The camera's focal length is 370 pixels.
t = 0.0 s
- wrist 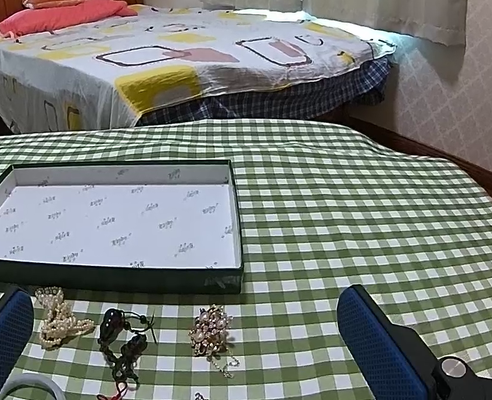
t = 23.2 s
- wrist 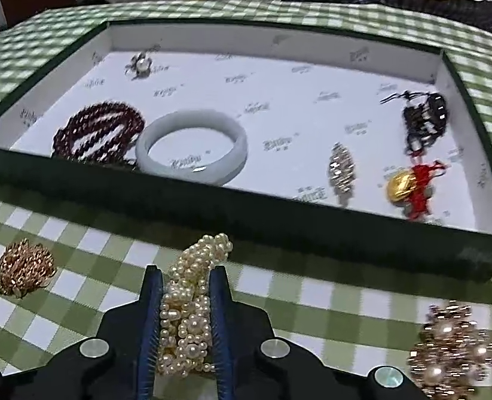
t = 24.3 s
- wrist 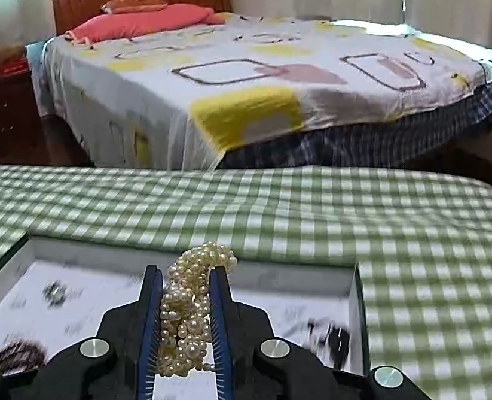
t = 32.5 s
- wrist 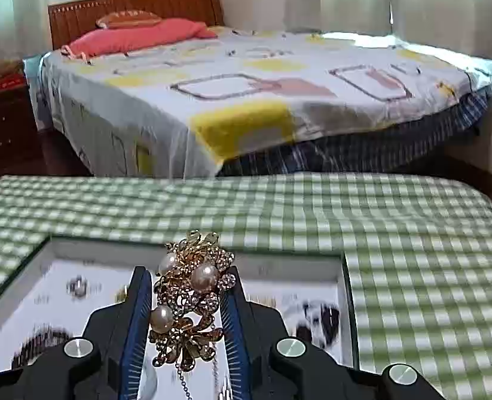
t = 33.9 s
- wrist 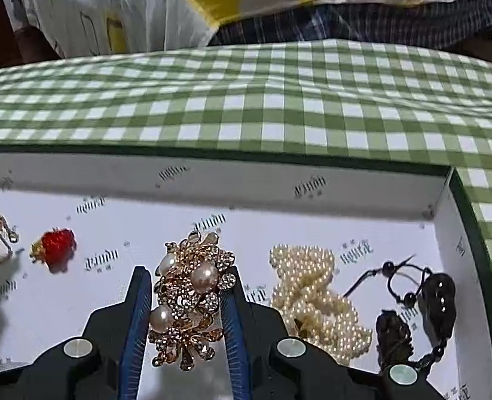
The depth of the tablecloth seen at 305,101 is 0.260 m.
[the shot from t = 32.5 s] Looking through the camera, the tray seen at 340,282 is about 0.347 m away.
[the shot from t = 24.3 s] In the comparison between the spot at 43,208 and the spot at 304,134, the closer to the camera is the spot at 43,208.
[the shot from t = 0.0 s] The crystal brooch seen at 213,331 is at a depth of 0.296 m.
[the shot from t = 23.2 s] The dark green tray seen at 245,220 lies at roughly 0.171 m from the camera.
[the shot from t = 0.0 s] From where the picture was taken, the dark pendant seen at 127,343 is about 0.283 m away.
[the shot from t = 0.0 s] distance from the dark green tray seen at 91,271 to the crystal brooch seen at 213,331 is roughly 0.127 m
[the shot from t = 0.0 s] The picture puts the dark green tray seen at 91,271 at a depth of 0.318 m.
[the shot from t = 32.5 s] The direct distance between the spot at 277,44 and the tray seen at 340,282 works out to 1.536 m.
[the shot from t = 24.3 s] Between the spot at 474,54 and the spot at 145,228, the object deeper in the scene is the spot at 474,54.
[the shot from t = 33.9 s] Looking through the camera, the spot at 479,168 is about 0.220 m away.
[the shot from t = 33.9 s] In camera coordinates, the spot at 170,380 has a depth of 0.136 m.
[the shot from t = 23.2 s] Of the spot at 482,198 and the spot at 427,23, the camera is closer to the spot at 482,198.
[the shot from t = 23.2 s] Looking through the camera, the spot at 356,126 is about 0.248 m away.
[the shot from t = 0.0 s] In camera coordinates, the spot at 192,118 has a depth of 0.885 m.
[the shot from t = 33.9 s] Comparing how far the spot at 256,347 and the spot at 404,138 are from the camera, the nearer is the spot at 256,347.
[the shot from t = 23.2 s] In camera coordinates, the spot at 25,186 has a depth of 0.205 m.
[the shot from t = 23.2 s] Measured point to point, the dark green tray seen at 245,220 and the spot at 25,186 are 0.145 m apart.
